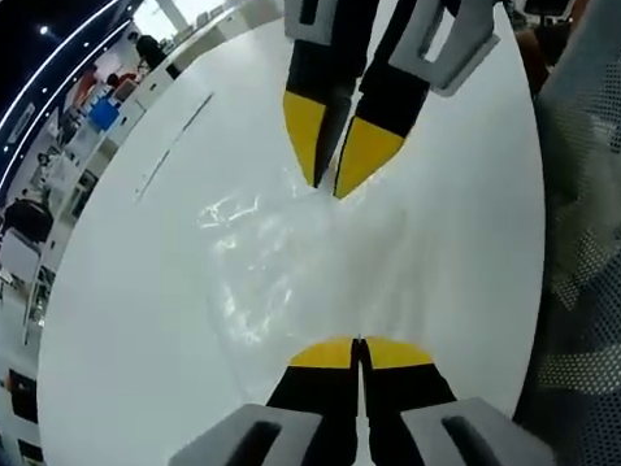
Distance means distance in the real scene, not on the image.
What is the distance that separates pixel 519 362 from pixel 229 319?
216 mm

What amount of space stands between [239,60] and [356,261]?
0.65 metres

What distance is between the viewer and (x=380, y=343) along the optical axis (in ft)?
0.33

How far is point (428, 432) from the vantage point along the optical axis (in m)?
0.05

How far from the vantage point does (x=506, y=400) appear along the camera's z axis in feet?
0.34

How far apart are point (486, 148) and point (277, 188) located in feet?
0.64

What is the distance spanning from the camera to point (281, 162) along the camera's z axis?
0.937ft

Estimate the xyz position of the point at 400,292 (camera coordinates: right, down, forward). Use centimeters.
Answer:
(5.7, 3.9, 16.7)

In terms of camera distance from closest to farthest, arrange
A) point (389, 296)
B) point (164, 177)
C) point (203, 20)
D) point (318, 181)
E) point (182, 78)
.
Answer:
point (318, 181) < point (389, 296) < point (164, 177) < point (182, 78) < point (203, 20)

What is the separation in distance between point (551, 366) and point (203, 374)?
0.27 m

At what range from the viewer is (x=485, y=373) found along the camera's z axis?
11.9 centimetres

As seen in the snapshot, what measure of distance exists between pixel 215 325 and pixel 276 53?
0.53m

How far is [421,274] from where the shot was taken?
16.6cm

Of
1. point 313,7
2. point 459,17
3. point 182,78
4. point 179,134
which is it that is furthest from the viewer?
point 182,78

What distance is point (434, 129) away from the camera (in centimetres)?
21.3

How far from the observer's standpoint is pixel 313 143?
0.11 meters

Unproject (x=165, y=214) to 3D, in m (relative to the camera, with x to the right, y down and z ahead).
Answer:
(-0.213, -0.022, 0.361)

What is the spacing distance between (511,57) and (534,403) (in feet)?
1.15

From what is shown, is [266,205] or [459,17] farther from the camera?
[266,205]

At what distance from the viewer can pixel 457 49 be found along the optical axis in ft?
0.20

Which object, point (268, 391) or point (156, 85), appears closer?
point (268, 391)

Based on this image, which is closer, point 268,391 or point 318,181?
point 318,181

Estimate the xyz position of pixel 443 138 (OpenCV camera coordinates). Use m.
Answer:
(0.112, -0.081, 0.205)
